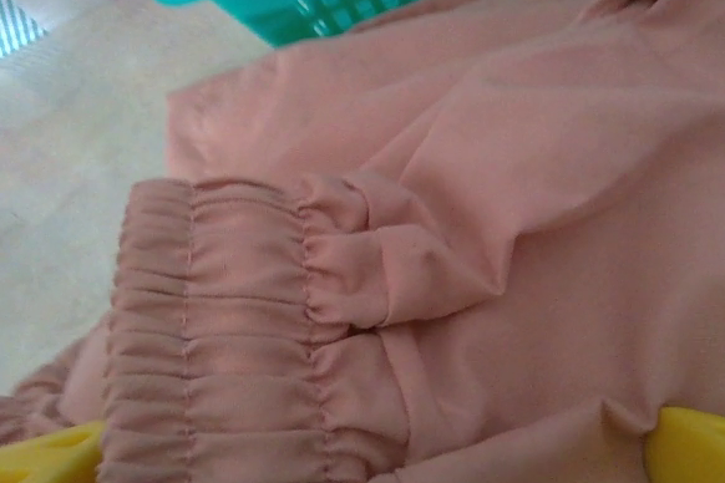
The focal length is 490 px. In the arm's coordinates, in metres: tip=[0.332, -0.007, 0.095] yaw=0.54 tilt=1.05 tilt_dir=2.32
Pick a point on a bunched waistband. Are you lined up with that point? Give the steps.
Bunched waistband: pixel (224, 365)
Where the gripper would land if lowered straight down: (400, 438)
Error right in the picture ≈ -0.022 m
Error up in the picture ≈ 0.008 m
Picture right, in the arm's axes = (cos(yaw), sin(yaw)) = (cos(0.54), sin(0.54)) = (0.858, 0.514)
Picture up, in the arm's axes = (-sin(yaw), cos(yaw)) = (-0.514, 0.858)
Move = error right · picture right + error up · picture up = -0.022 · (0.858, 0.514) + 0.008 · (-0.514, 0.858) = (-0.023, -0.004) m
New position = tip + move = (0.332, -0.007) + (-0.023, -0.004) = (0.309, -0.011) m
Distance to move = √((-0.023)² + (-0.004)²) = 0.023 m
Lined up (within 0.02 m)? 0.023 ≥ 0.02, so no
